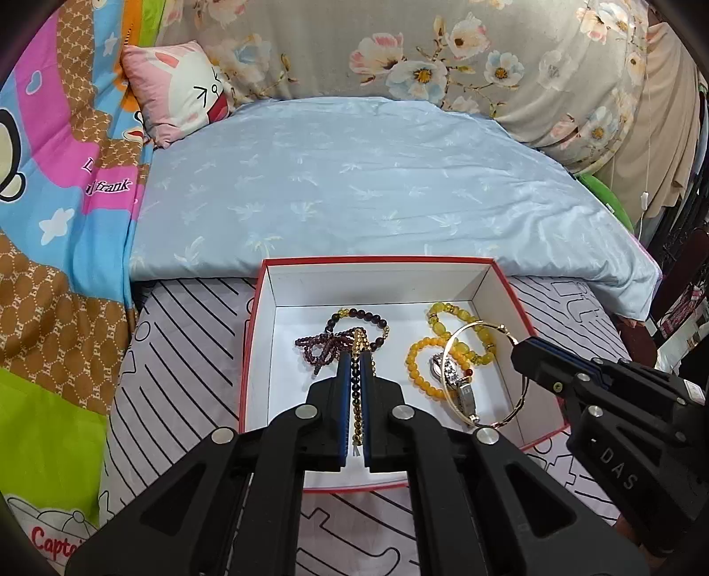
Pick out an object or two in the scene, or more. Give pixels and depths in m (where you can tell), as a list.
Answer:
- red box (377,260): 0.244 m
- silver watch (461,386): 0.207 m
- bangle (484,324)
- light blue quilt (354,176): 0.407 m
- dark bead bracelet (362,316)
- pink pillow (181,88): 0.462 m

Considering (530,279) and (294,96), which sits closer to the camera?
(530,279)

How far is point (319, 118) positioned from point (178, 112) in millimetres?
398

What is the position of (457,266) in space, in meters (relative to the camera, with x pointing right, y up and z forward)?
(0.102, 0.021, 0.256)

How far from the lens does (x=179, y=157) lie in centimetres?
44.7

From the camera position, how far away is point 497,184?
47.1 cm

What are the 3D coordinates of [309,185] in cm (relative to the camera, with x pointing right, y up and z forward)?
(-6.6, 14.8, 37.3)

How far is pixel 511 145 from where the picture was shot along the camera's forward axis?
0.772 m

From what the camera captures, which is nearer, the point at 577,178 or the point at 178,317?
the point at 178,317

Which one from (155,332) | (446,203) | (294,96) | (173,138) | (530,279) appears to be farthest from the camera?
(294,96)

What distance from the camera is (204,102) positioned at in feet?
1.822

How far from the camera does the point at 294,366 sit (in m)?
0.230

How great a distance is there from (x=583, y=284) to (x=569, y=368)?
0.395 meters

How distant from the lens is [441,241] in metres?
0.312

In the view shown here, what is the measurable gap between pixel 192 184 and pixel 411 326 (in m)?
0.391

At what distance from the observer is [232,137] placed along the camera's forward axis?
1.717 ft

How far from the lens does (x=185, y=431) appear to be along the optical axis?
0.566 feet

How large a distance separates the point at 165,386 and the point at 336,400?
0.208 meters
